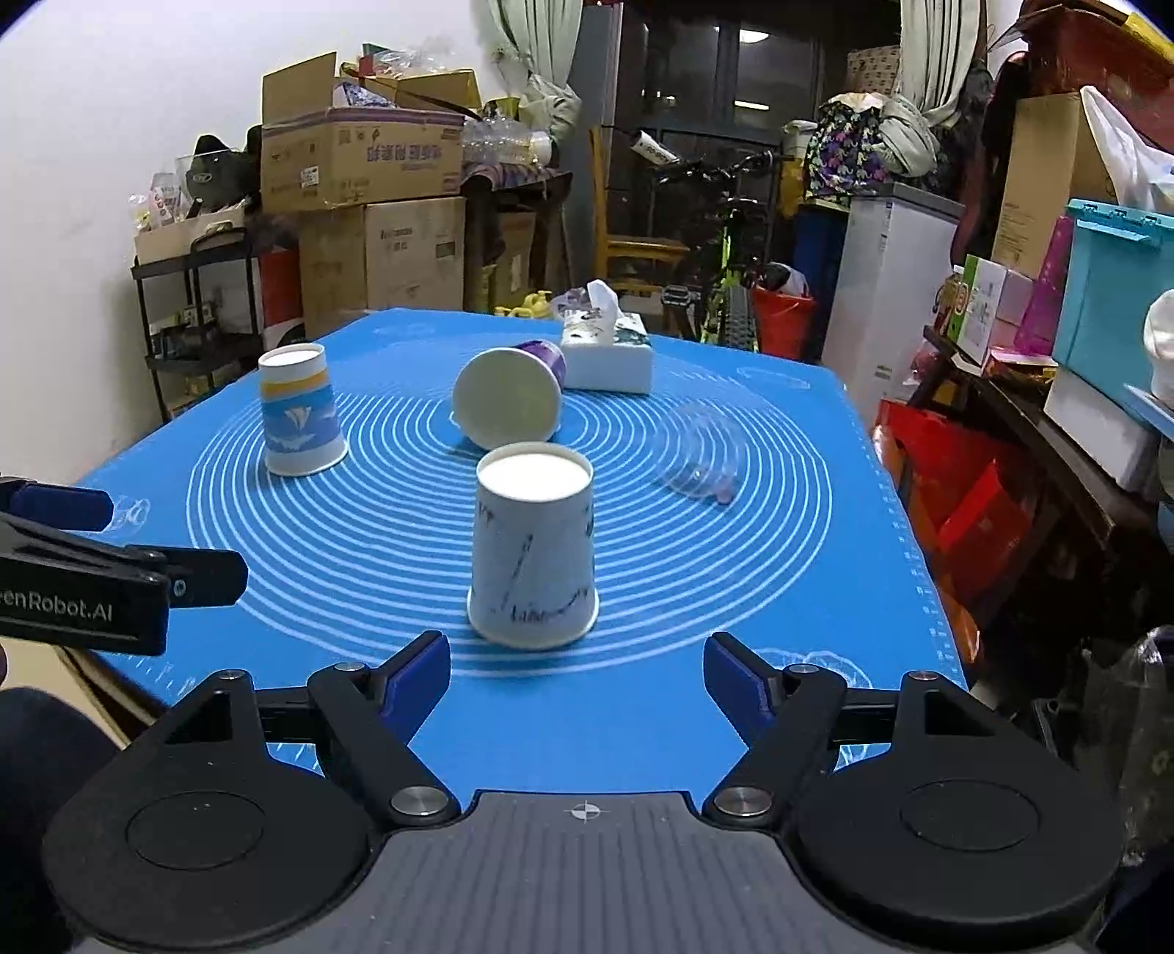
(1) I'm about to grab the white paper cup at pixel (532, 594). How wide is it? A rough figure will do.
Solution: 53 mm
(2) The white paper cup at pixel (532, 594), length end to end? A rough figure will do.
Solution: 97 mm
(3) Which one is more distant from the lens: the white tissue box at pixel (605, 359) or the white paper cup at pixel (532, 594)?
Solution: The white tissue box
